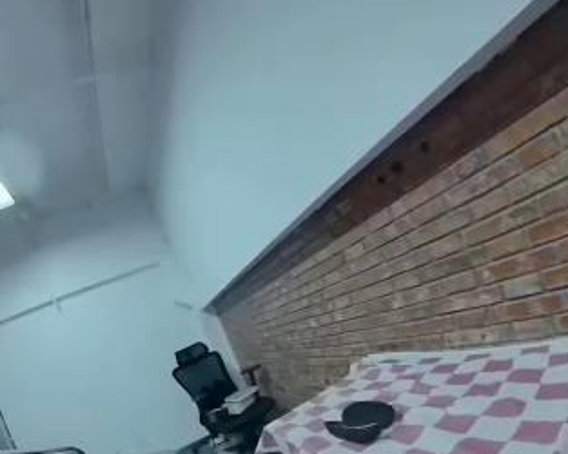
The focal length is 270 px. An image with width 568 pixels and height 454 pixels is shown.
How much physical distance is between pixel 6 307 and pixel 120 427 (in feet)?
6.169

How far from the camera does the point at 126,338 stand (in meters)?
2.354

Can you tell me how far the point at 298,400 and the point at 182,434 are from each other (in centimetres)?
148.9

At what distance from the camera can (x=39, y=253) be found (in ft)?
7.602

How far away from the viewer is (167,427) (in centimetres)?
211.9

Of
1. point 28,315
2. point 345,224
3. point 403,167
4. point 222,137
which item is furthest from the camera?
point 28,315

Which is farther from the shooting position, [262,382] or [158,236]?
[158,236]

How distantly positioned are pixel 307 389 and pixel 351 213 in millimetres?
1223

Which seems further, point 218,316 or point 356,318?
point 218,316

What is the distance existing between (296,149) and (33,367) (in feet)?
10.170

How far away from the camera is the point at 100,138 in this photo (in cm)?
221.2

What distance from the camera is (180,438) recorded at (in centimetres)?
212.1

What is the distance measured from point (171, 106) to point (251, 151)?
980mm

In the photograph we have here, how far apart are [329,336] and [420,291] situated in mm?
608

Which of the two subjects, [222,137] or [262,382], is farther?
[262,382]

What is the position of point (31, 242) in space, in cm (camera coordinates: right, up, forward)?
(-278.5, 3.5, 232.7)

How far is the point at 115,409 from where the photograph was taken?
1.973 metres

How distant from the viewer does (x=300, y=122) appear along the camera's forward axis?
1056mm

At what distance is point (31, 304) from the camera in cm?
205.3

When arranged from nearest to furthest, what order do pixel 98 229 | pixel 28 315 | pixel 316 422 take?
pixel 316 422 → pixel 28 315 → pixel 98 229

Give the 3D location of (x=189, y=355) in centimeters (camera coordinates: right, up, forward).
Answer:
(-84.8, -116.4, 223.8)

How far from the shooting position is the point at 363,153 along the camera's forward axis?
89.1 cm

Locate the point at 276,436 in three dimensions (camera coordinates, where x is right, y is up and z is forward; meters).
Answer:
(0.012, -0.642, 0.704)
